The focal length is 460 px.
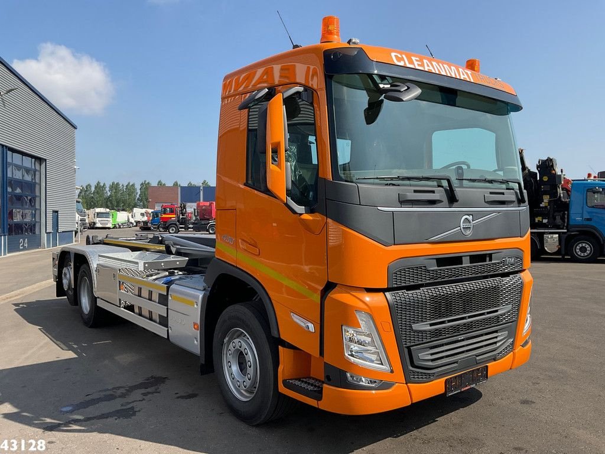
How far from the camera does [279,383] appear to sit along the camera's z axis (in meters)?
3.33

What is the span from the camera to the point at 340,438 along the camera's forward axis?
3.49m

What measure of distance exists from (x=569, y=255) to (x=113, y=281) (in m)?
15.3

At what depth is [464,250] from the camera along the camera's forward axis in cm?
327

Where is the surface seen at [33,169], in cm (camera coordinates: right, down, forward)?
(-1444, -310, 2459)

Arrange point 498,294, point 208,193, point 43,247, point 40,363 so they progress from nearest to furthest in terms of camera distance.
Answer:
point 498,294, point 40,363, point 43,247, point 208,193

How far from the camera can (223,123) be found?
13.8 ft

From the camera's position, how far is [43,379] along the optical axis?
4793 mm

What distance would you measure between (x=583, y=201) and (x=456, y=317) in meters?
14.9

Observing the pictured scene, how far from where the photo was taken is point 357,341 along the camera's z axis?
2873mm

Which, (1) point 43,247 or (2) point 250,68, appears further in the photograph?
(1) point 43,247

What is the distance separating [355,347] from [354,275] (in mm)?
455

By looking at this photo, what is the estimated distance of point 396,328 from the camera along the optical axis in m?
2.93

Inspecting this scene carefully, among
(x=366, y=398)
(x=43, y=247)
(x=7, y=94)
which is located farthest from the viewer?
(x=43, y=247)

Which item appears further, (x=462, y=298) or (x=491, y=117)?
(x=491, y=117)

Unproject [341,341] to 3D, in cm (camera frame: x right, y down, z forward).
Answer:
(25, 72, 288)

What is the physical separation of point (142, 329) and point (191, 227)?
3453cm

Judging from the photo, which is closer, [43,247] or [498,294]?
[498,294]

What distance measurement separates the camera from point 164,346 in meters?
6.08

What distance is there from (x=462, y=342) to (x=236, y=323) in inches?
69.9

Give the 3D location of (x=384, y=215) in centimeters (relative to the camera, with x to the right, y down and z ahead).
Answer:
(53, -7, 294)

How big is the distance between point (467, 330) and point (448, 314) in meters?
0.24

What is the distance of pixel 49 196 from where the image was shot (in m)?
25.9
